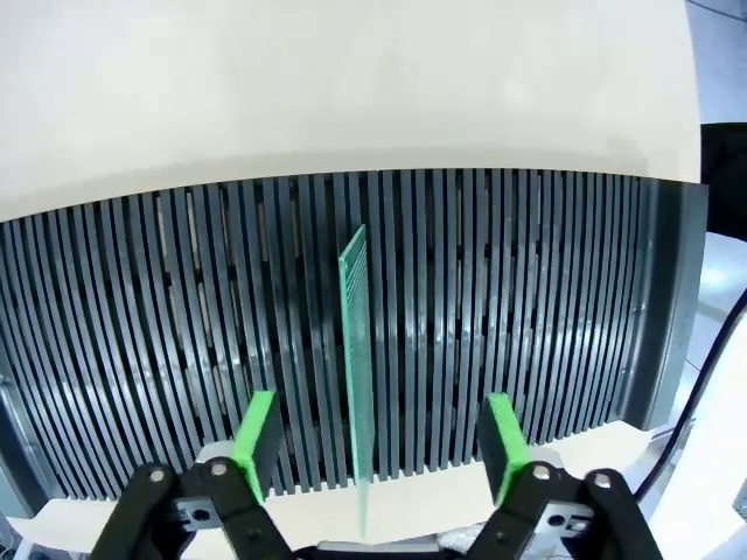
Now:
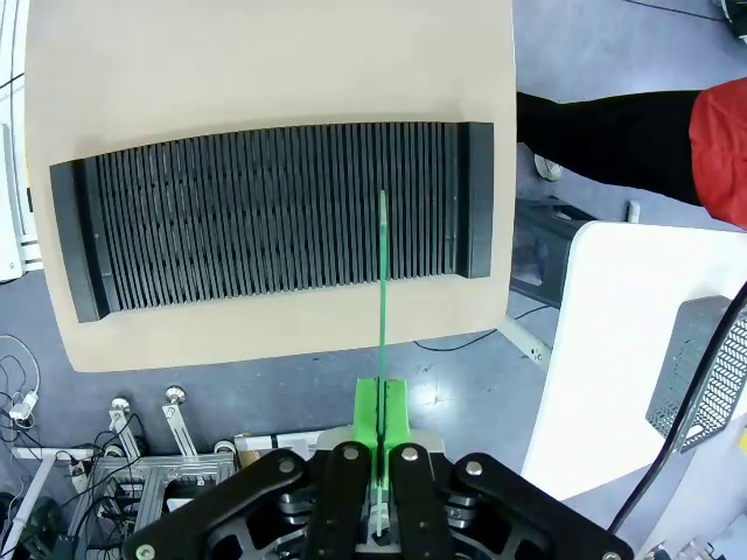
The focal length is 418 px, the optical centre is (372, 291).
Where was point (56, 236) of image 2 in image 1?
out of view
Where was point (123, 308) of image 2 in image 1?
[69, 495]
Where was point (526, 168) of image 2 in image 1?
hidden
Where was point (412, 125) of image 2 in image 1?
[599, 178]
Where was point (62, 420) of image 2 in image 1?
hidden
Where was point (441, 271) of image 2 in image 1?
[602, 419]
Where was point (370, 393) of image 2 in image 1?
moved
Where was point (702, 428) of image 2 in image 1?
out of view
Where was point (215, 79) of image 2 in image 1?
[212, 61]
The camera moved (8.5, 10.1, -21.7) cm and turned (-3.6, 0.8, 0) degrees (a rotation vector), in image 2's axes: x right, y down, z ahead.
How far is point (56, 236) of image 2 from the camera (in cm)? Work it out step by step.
Match in image 1: out of view, so can't triangulate
Depth ≈ 39.1 cm
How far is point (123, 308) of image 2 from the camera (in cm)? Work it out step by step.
Match in image 1: (69, 495)
Lens distortion: too large to triangulate
Depth ≈ 42.0 cm
